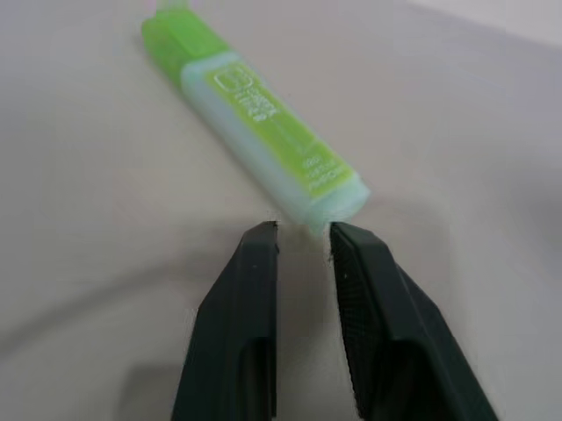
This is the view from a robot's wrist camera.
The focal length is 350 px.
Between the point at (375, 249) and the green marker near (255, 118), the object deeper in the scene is the green marker near (255, 118).
